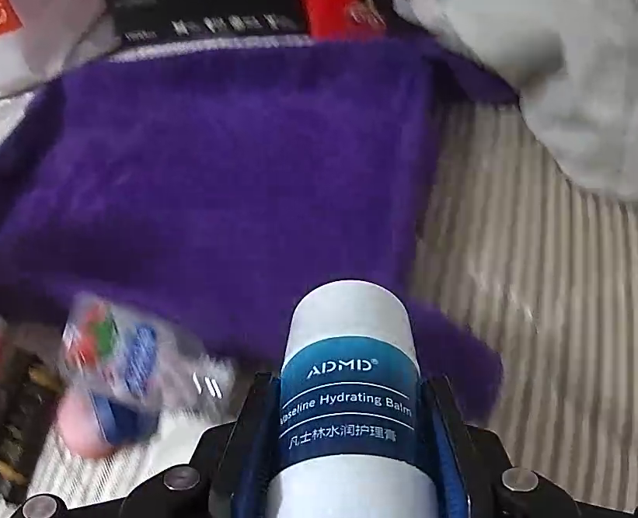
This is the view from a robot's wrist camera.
The purple towel at <217, 181> lies at a distance from the pink ball at <81, 429> of about 16.4 centimeters.
Of the pink ball at <81, 429> and the purple towel at <217, 181>, the one with the larger depth is the purple towel.
The surface at <156, 399> has a depth from the camera of 18.5 centimeters.
The depth of the surface at <303, 65> is 30.8 centimeters.
Relative to the camera, the surface at <381, 173> sits at a depth of 26.2 centimeters.
The surface at <578, 220> appears at a camera distance of 22.6 centimeters.
When the surface at <547, 222> and the surface at <363, 315> are compared by camera distance, the farther is the surface at <547, 222>.
